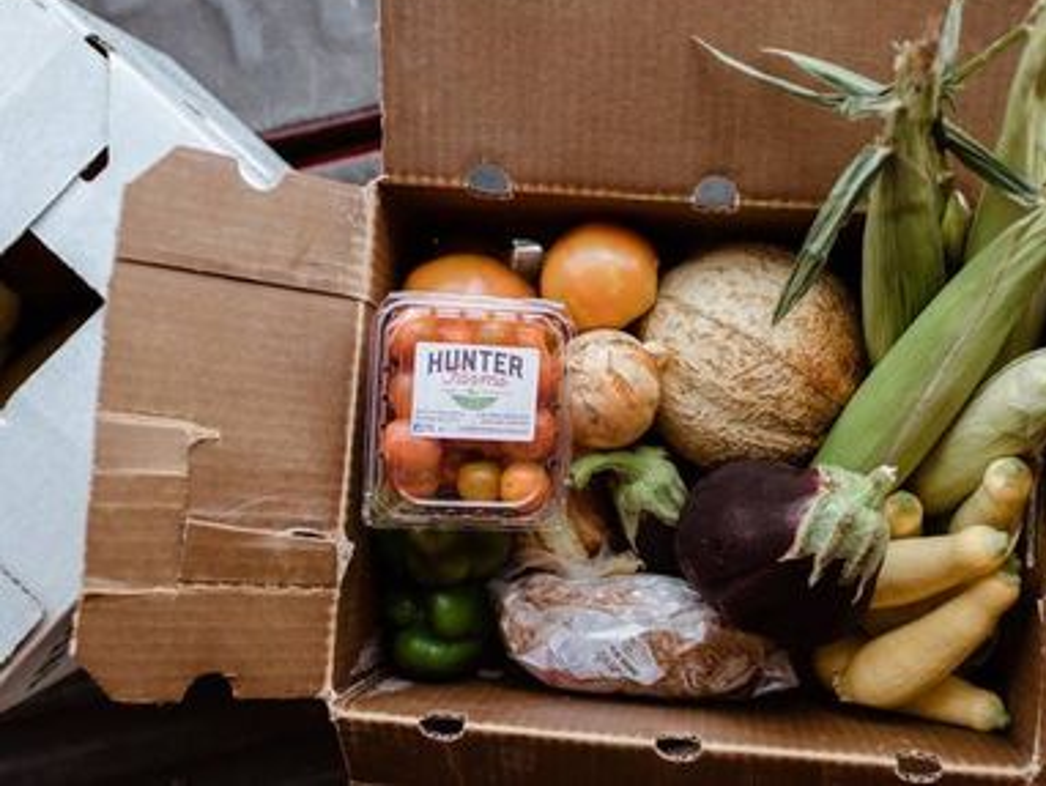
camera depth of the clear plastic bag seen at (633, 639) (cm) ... 131.3
